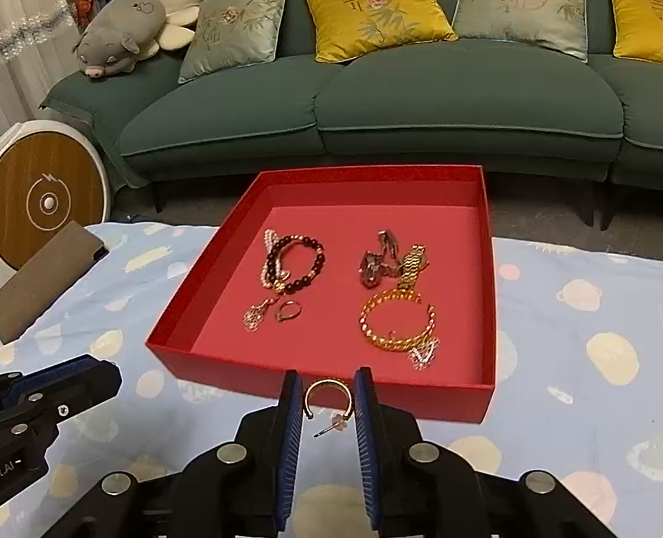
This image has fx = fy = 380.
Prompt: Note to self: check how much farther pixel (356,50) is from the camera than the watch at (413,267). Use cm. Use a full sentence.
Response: The offset in depth of pixel (356,50) relative to the watch at (413,267) is 66.2 cm.

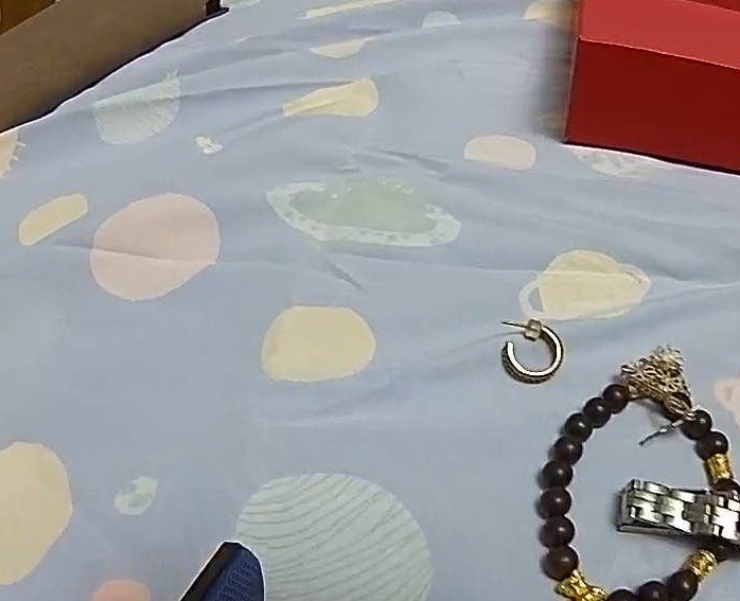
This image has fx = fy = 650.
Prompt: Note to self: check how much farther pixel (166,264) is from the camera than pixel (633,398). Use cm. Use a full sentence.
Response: The offset in depth of pixel (166,264) relative to pixel (633,398) is 5.8 cm.

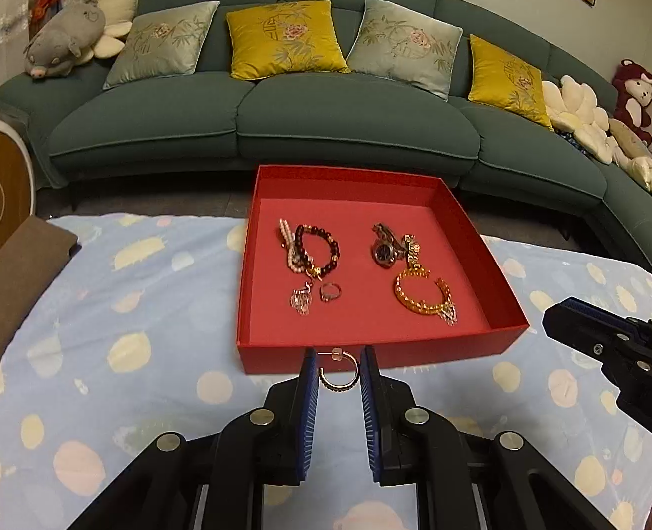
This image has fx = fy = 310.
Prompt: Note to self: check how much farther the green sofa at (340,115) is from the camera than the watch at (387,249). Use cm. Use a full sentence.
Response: The offset in depth of the green sofa at (340,115) relative to the watch at (387,249) is 43.8 cm.

